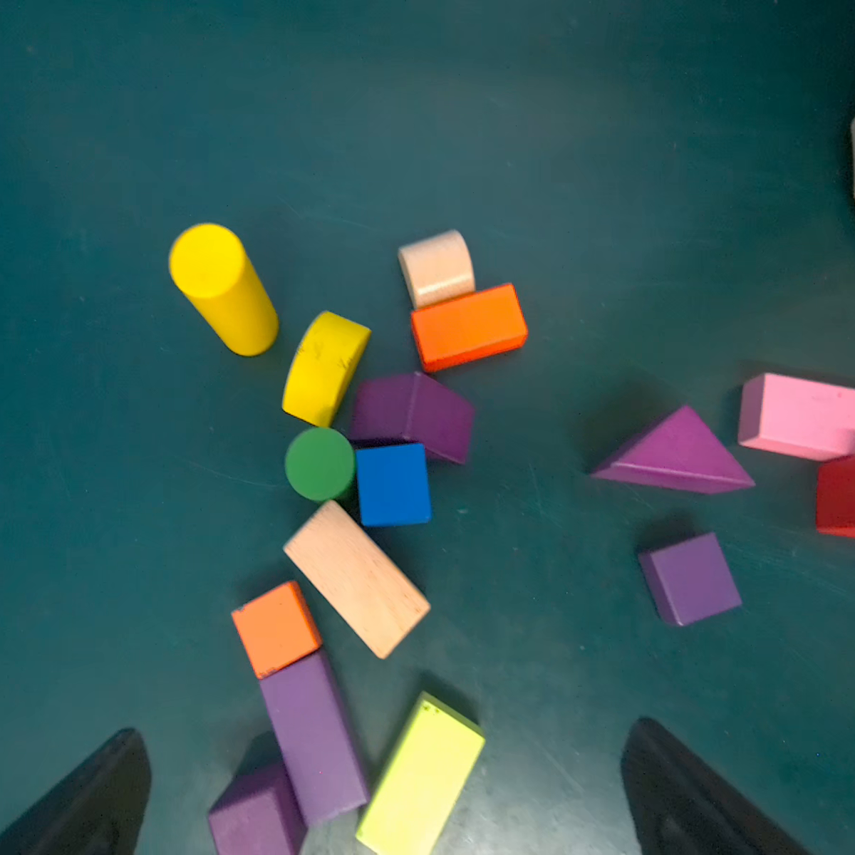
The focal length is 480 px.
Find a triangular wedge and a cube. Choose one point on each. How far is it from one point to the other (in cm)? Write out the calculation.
Triangular wedge: pixel (673, 455), depth ≈ 19.7 cm
Cube: pixel (688, 578), depth ≈ 20.4 cm
Offset across the image ≈ 5.0 cm
Depth offset = 20.4 − 19.7 = 0.7 cm
Straight-line distance = √(offset across the image² + depth offset²) = √(5.0² + 0.7²) = 5.0 cm
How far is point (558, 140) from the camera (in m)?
0.250
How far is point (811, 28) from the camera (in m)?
0.251
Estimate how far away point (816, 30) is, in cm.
25.0
